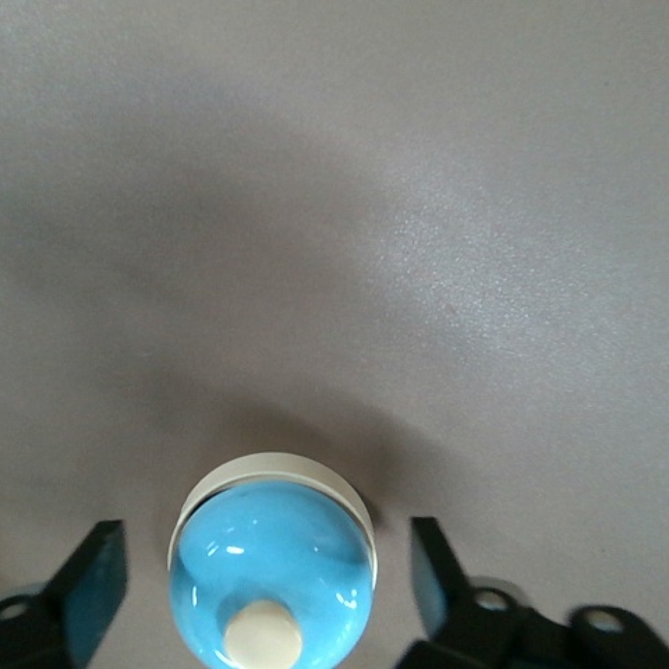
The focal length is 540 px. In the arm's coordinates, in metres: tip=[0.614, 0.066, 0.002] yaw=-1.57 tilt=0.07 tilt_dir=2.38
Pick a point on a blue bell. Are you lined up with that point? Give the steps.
Blue bell: pixel (271, 563)
Going straight down, the gripper lands at: (267, 533)
Error right in the image ≈ 0.003 m
Error up in the image ≈ 0.007 m, ignoring height (the point only appears below the landing spot because of the viewpoint)
Image right, in the arm's axes = (cos(yaw), sin(yaw)) = (cos(-1.57), sin(-1.57)) = (0.001, -1.000)
Image up, in the arm's axes = (-sin(yaw), cos(yaw)) = (1.000, 0.001)
Move = error right × image right + error up × image up = 0.003 × (0.001, -1.000) + 0.007 × (1.000, 0.001) = (0.007, -0.003) m
New position = tip + move = (0.614, 0.066) + (0.007, -0.003) = (0.621, 0.063) m
Distance to move = √(0.007² + (-0.003)²) = 0.008 m
Lined up (within 0.02 m)? 0.008 < 0.02, so yes
